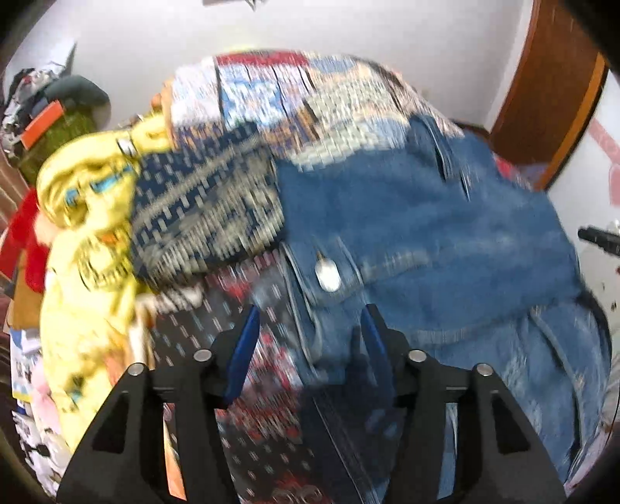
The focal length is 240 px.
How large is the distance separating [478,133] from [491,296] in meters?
2.352

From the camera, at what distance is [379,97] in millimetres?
410

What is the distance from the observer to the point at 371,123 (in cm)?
32.2

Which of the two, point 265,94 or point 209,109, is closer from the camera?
point 209,109

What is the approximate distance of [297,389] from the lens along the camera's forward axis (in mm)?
168

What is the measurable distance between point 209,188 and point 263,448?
28.7cm

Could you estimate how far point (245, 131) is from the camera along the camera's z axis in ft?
1.195

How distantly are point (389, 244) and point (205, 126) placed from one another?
1.288 ft

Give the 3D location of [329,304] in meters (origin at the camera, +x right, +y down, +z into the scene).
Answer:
(0.014, 0.041, 0.178)

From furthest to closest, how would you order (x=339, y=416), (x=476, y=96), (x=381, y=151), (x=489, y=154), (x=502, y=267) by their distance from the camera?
(x=476, y=96), (x=489, y=154), (x=381, y=151), (x=502, y=267), (x=339, y=416)

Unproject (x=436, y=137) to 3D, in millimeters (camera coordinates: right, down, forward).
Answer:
(169, -152, 265)

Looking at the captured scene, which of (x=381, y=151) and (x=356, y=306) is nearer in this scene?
(x=356, y=306)

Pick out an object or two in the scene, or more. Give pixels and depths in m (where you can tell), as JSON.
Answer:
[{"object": "quilt", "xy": [271, 388], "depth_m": 0.169}, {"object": "jacket", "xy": [446, 232], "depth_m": 0.216}, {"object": "yellow printed garment", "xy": [89, 248]}]

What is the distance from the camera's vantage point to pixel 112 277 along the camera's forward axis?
0.694ft

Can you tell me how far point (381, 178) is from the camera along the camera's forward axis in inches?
9.63

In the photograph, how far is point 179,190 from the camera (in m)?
0.262

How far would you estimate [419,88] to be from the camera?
1.291 meters

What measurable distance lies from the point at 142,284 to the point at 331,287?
0.224 m
